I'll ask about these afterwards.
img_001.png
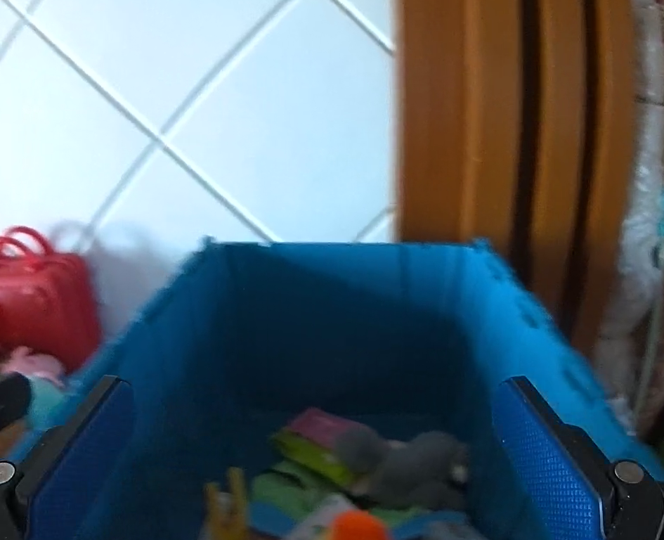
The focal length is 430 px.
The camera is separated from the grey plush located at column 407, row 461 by 48.1 centimetres.
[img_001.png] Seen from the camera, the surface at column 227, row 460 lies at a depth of 54.3 centimetres.
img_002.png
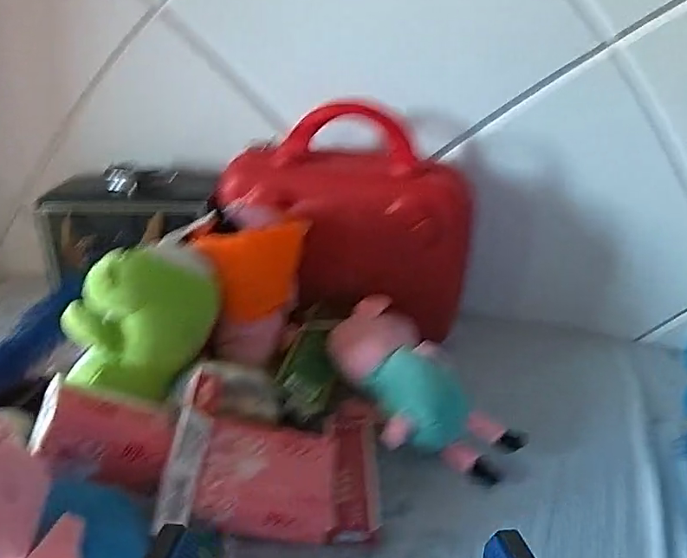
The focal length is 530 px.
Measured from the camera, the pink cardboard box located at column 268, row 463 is 39.9 centimetres away.
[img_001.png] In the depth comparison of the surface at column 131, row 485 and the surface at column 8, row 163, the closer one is the surface at column 131, row 485.
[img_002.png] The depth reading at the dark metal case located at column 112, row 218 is 63.9 centimetres.
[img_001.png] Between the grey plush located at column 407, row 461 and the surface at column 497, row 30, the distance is 63.4 centimetres.
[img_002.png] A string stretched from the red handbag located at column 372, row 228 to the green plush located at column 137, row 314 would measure 25.8 centimetres.
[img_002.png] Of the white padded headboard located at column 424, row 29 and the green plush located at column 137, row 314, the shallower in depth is the green plush.
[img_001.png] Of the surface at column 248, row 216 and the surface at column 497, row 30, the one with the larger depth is the surface at column 248, row 216.
